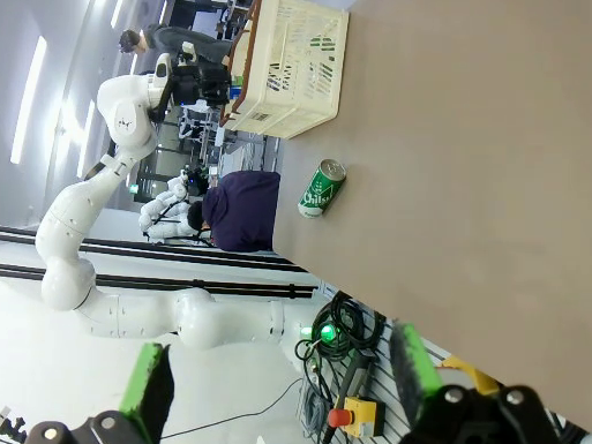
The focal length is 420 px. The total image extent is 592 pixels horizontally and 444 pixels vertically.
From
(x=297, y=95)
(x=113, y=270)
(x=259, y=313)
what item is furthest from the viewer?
(x=113, y=270)

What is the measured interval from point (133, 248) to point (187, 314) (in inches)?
38.00

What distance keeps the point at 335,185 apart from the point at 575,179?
1.662 feet

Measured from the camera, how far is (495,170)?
1.295 ft

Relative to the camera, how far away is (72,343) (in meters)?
1.407

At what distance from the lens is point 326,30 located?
0.813m

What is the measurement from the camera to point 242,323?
978 millimetres

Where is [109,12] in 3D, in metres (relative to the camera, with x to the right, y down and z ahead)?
(-1.877, -2.138, 3.555)

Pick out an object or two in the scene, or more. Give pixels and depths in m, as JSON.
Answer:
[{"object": "Shopping basket", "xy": [291, 75], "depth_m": 0.799}]

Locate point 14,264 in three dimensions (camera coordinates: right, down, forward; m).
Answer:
(-1.218, 0.182, 1.513)

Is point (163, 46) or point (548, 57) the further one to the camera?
point (163, 46)

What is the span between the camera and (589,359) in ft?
0.831

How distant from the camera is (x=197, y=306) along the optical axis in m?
0.956

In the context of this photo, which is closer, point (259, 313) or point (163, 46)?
point (259, 313)

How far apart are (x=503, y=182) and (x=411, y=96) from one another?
0.239 meters

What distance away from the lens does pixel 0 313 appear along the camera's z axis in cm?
135.3

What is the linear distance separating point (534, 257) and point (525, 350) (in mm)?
83

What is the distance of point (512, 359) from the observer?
0.334 meters
